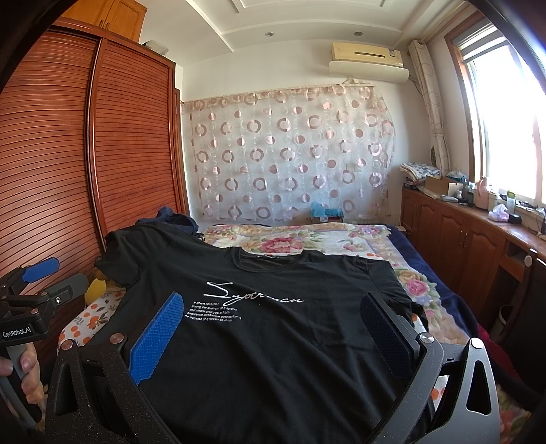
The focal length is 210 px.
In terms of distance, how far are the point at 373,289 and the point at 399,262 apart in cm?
74.1

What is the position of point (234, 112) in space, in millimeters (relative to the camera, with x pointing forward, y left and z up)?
(1961, 382, 1282)

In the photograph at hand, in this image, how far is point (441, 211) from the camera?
49.14 inches

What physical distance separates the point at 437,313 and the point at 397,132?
195.6 cm

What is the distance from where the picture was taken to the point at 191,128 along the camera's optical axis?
81.22 inches

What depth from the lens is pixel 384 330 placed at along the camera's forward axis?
0.254 ft

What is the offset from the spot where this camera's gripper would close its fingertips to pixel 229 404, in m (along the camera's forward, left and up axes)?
(0.050, 0.048, -0.162)

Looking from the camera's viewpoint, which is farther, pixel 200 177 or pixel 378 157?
pixel 200 177

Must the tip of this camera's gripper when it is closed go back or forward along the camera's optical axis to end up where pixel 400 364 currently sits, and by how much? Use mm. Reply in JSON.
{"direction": "back", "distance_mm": 70}

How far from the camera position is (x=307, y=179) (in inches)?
82.94

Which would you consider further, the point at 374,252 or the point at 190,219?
the point at 374,252

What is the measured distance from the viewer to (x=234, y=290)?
0.415 meters

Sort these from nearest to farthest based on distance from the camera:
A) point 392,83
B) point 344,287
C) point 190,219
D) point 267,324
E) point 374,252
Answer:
1. point 267,324
2. point 344,287
3. point 190,219
4. point 374,252
5. point 392,83

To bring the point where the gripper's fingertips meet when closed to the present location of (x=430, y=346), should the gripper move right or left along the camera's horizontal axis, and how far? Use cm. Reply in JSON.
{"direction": "right", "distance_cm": 6.1}

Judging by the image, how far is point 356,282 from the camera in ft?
1.308

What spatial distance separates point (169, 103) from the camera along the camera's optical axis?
1.152 m

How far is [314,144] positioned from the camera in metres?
1.969

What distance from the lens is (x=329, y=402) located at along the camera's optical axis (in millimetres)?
173

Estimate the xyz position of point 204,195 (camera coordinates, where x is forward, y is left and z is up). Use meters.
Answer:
(2.312, 0.764, 0.427)

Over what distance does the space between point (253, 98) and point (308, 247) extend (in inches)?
66.52

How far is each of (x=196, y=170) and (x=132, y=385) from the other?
244.1 cm

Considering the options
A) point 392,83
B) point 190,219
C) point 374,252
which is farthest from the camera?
point 392,83

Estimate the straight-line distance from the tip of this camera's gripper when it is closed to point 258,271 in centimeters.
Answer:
36.0

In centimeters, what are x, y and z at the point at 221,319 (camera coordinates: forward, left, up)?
(33.1, 8.4, -14.8)

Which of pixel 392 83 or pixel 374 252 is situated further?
pixel 392 83

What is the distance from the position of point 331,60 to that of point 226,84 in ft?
3.887

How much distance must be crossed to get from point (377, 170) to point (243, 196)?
1464mm
